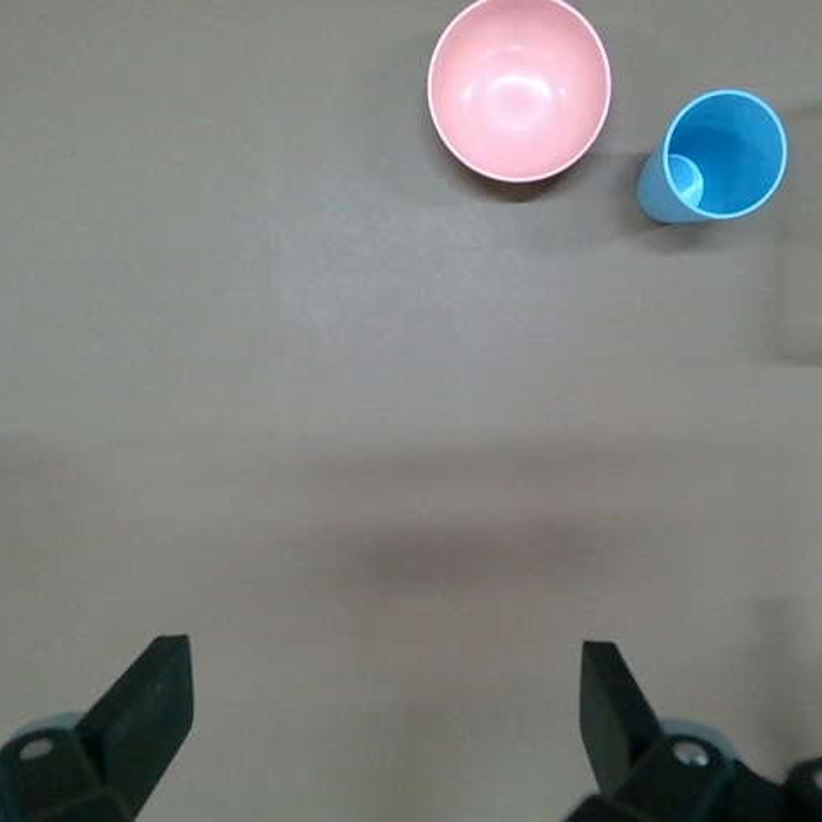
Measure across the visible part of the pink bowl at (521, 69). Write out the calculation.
True size ≈ 13.4 cm
Edges: (428, 90), (610, 90)
Apparent size = 610 − 428 = 182 px
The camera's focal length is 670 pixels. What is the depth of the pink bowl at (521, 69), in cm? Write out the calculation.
Depth = focal length × true size / apparent size = 670 × 13.4 / 182 = 49.3 cm
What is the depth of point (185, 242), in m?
0.549
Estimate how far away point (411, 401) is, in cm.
56.3
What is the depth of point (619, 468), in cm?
57.0
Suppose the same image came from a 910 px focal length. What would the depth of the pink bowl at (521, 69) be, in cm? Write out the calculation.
Depth = focal length × true size / apparent size = 910 × 13.4 / 182 = 67.0 cm
